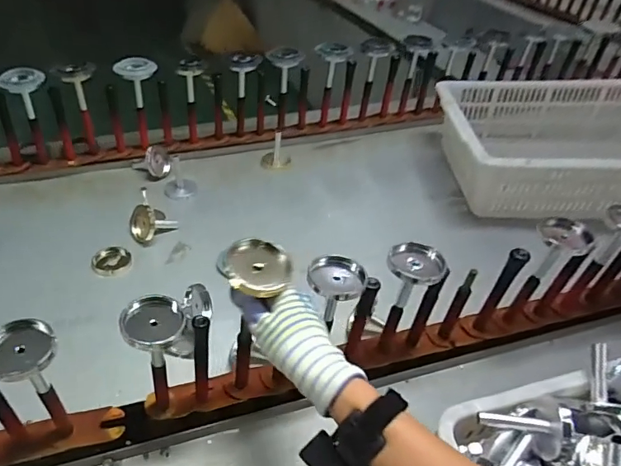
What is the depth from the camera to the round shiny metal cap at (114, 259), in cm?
79.2
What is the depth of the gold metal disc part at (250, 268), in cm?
44.8
